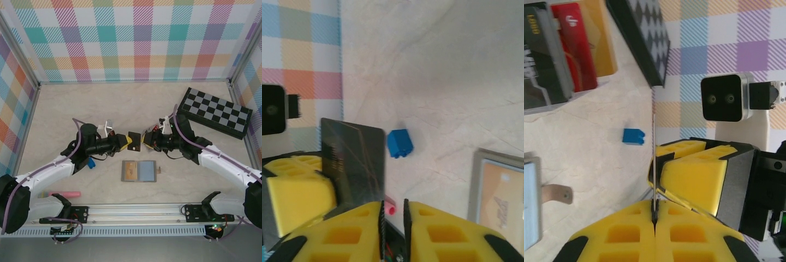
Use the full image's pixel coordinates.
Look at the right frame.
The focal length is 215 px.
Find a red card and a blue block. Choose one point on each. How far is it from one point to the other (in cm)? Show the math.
Red card: at (577, 44), depth ≈ 23.6 cm
Blue block: at (633, 136), depth ≈ 47.7 cm
Difference across the image ≈ 11.4 cm
Depth difference = 47.7 - 23.6 = 24.1 cm
Distance = √(difference across the image² + depth difference²) = √(11.4² + 24.1²) = 26.7 cm
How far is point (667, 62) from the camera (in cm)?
67.8
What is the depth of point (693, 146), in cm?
17.1
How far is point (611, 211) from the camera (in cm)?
44.3
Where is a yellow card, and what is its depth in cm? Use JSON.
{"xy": [602, 38], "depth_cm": 25.4}
